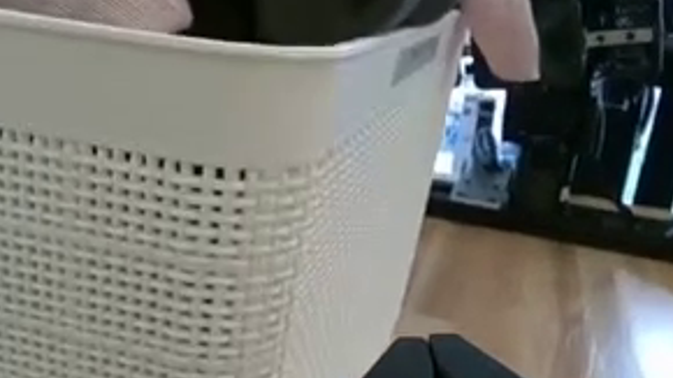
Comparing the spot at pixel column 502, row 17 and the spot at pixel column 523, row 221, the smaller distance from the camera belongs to the spot at pixel column 502, row 17.
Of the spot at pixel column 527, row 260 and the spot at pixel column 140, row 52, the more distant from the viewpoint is the spot at pixel column 527, row 260.
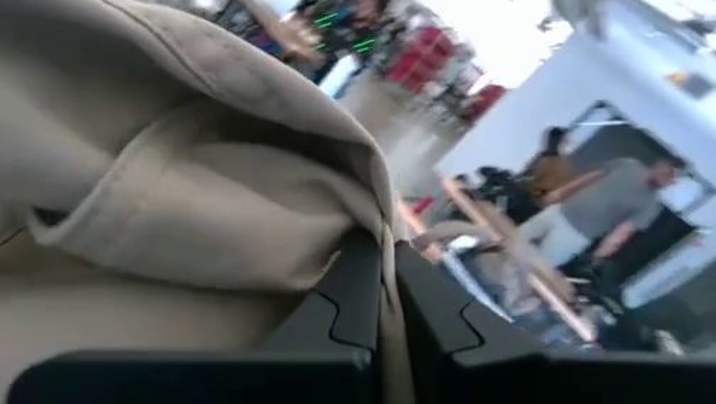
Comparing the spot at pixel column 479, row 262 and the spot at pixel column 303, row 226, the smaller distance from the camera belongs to the spot at pixel column 303, row 226.
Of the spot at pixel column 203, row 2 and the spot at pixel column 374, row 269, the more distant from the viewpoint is the spot at pixel column 203, row 2.
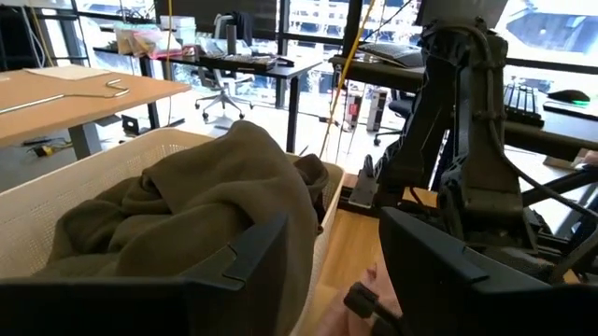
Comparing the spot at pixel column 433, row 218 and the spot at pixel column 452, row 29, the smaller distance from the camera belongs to the spot at pixel column 452, row 29.
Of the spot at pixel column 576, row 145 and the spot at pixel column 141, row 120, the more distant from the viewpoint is the spot at pixel column 141, row 120.
